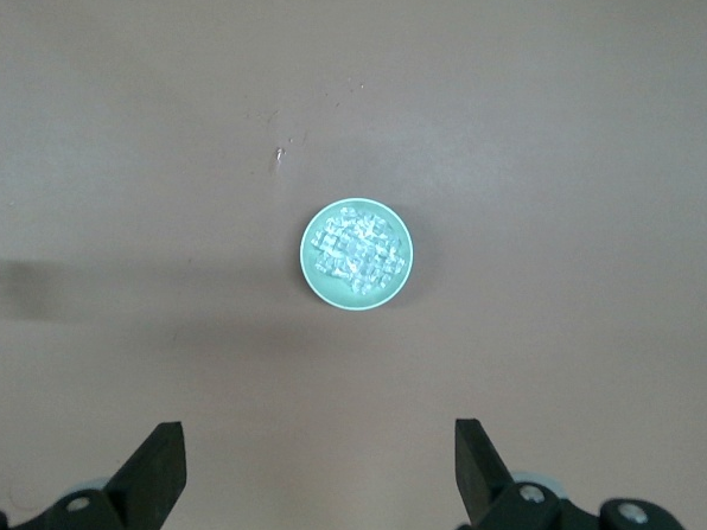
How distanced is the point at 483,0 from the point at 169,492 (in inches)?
24.28

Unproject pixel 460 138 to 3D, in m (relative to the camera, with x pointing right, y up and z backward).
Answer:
(0.136, 0.161, -0.581)

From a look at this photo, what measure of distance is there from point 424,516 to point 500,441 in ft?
0.503

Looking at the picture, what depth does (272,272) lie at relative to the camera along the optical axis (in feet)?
1.982

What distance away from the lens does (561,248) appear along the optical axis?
1.964 ft

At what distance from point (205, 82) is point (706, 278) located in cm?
69.8

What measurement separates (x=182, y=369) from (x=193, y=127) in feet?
1.056

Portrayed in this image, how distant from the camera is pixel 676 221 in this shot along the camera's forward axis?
593mm

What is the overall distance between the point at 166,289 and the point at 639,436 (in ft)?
2.220

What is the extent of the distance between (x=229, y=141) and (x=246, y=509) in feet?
1.674

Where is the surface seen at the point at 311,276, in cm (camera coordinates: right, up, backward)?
(-5.2, -1.5, -56.8)

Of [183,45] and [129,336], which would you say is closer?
[183,45]

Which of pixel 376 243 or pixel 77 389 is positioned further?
pixel 77 389

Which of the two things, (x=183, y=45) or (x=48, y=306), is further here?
(x=48, y=306)

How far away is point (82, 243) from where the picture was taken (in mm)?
600

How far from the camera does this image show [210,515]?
25.67 inches

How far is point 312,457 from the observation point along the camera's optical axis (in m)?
0.639

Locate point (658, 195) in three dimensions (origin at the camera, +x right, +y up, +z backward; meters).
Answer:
(0.394, 0.090, -0.589)

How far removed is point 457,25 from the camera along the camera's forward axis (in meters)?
0.563

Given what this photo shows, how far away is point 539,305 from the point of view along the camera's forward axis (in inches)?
23.96

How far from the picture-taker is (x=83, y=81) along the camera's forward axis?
22.55 inches
